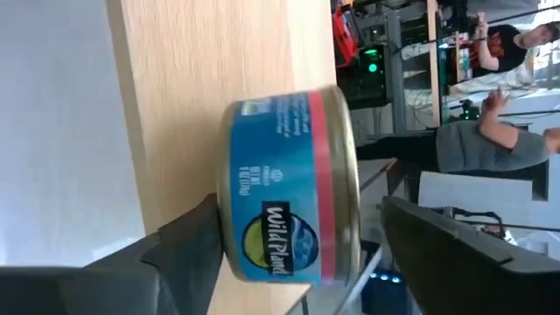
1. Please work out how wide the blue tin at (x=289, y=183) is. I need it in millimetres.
Probably around 46 millimetres.
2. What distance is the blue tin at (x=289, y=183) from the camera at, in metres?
About 0.090 metres.
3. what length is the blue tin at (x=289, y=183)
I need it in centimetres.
It measures roughly 6.9 centimetres.
